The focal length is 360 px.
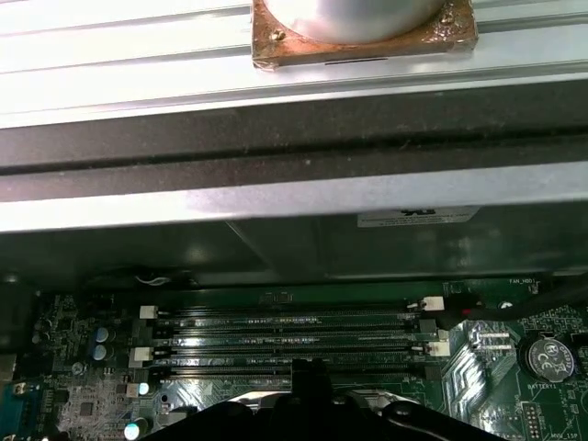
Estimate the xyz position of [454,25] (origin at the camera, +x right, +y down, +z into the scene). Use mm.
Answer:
(108, -135, 243)

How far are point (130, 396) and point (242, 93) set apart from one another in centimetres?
20.1

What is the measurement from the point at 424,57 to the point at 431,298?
0.564ft

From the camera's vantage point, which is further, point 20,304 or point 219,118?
point 20,304

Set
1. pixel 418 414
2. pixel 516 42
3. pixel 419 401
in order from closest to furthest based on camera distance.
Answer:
pixel 418 414, pixel 419 401, pixel 516 42

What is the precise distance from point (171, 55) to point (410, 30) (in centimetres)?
17.4

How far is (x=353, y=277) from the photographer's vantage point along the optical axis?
0.602 feet

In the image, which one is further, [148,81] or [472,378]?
[148,81]

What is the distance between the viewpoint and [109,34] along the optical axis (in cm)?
28.5

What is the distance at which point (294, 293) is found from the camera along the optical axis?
0.635ft

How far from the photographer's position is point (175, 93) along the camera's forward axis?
26.2cm

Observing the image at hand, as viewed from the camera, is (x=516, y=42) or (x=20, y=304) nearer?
(x=20, y=304)

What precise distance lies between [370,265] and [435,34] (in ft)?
0.587

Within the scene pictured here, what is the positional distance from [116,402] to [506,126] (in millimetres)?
212

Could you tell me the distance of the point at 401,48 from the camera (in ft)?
0.805

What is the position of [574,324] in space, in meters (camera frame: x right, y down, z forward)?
(0.137, 0.049, 0.175)

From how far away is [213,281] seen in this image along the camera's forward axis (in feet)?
0.628

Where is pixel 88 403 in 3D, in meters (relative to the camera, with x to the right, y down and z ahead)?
(-0.108, 0.093, 0.188)

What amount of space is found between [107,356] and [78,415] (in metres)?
0.032

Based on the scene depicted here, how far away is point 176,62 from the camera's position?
270 mm

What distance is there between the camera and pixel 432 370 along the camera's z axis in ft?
0.567

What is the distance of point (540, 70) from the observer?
0.782 ft

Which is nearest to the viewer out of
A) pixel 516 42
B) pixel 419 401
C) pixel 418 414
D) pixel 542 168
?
pixel 542 168
